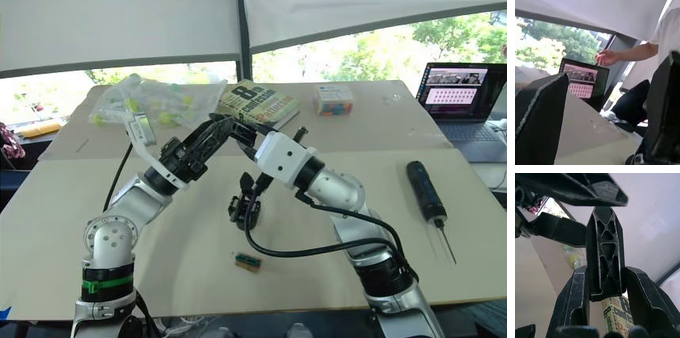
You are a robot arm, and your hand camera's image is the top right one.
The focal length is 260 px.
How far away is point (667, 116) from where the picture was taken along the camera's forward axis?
0.405 ft

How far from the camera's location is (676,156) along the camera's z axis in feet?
0.42

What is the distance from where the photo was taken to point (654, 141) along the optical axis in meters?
0.12

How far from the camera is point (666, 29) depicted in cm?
123.5

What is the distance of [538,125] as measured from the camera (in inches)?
3.07

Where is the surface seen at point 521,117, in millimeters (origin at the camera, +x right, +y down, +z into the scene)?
(-20, 9, 72)

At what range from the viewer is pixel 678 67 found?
14.1 centimetres

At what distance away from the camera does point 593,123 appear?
0.71 meters

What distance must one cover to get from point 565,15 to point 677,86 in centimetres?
97.9

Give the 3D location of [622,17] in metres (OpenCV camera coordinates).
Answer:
(0.125, -0.327, 1.290)

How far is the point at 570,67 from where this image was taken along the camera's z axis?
3.305 ft

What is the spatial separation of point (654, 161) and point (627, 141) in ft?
2.01

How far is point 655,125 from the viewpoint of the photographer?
0.13 meters

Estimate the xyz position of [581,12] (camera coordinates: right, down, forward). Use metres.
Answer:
(-0.066, -0.300, 1.106)

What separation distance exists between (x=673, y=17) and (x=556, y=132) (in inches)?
48.23
